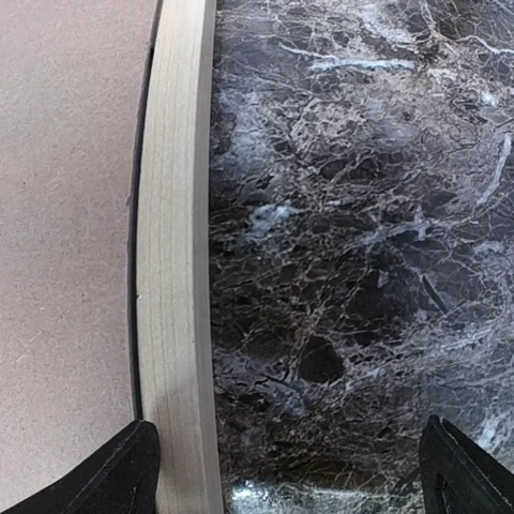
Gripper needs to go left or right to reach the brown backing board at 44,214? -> left
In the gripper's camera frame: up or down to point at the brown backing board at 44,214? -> up
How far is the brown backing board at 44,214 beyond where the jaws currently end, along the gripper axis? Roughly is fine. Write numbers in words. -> two inches
